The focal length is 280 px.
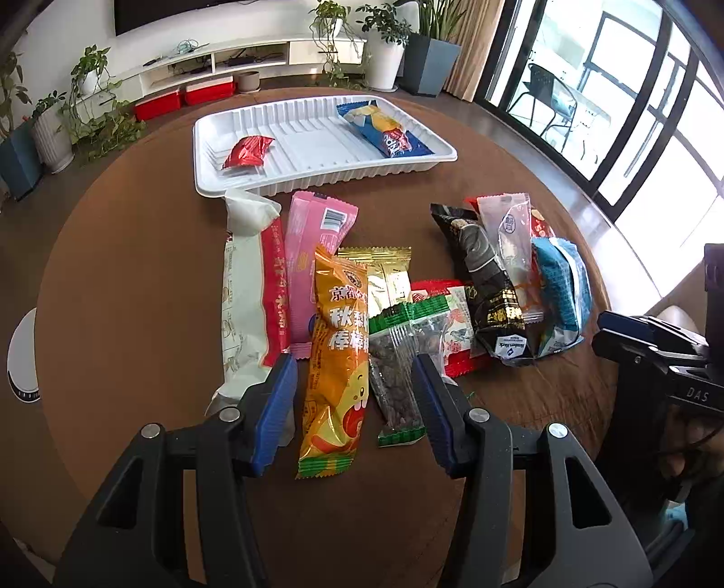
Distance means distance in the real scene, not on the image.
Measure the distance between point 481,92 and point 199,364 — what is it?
9.455ft

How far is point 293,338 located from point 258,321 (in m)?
0.02

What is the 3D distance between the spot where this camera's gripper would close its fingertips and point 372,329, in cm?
2.0

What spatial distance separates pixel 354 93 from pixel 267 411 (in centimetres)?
48.7

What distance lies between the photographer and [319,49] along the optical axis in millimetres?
1266

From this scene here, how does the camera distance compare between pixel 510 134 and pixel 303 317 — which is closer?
pixel 303 317

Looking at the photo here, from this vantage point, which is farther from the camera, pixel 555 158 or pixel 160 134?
pixel 555 158

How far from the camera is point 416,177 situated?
0.849 ft

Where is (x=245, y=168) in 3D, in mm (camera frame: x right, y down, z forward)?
(-106, -119, 244)

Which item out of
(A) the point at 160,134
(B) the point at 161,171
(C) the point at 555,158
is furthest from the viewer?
(C) the point at 555,158

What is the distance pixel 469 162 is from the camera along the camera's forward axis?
11.90 inches

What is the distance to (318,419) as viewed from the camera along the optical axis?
0.10 metres

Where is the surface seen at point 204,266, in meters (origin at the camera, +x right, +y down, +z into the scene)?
(-0.103, -0.016, 0.175)

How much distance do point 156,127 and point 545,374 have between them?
189.4 centimetres

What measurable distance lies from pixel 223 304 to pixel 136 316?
2.99 inches

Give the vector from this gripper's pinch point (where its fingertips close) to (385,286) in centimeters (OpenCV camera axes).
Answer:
(1.7, -3.7, 1.9)

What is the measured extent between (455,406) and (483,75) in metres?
2.85

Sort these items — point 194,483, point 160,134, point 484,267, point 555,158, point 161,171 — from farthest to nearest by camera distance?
point 555,158 > point 160,134 > point 161,171 > point 484,267 > point 194,483

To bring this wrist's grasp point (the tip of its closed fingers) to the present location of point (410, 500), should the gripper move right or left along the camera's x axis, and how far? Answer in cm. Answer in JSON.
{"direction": "right", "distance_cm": 2.9}

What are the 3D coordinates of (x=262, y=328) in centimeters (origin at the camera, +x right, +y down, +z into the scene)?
(-4.4, 1.8, 12.9)

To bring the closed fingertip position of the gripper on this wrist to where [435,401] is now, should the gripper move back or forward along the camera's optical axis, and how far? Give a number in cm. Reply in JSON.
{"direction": "back", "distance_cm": 4.9}

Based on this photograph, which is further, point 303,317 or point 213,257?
point 213,257

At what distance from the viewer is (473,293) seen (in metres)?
0.17

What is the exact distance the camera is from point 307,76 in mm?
1638

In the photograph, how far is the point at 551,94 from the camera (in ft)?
4.86

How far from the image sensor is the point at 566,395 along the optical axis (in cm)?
15.3

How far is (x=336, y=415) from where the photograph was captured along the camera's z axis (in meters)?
0.10
